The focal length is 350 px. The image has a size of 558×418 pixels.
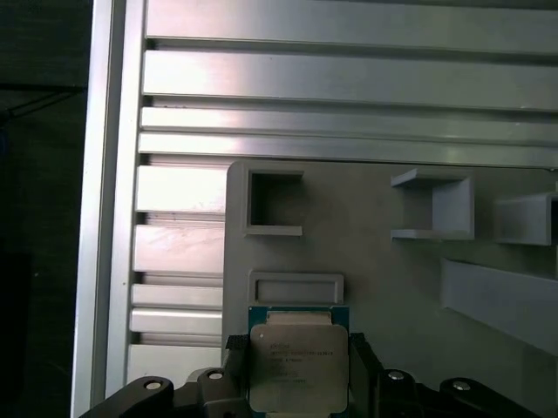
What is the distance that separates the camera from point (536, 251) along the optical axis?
0.740 feet

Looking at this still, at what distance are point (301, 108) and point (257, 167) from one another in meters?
0.070

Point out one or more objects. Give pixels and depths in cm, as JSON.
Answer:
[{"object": "cpu", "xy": [297, 370], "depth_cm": 14.7}]

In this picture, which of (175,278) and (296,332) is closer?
(296,332)

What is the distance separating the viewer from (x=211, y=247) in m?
0.231

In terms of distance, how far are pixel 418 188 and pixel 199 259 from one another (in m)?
0.152

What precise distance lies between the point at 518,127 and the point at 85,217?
301mm

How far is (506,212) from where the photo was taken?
217mm

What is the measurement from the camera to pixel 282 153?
9.19 inches

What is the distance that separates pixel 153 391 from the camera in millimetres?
99

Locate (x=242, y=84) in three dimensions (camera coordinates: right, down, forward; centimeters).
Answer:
(-2.3, -8.7, 23.5)

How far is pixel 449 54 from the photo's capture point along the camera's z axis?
237 millimetres

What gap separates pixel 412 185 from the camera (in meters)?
0.212

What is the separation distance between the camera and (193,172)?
0.765 ft

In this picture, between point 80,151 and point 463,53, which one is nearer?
point 463,53

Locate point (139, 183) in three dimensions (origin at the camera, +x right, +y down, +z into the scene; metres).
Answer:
(-0.093, -0.020, 0.233)
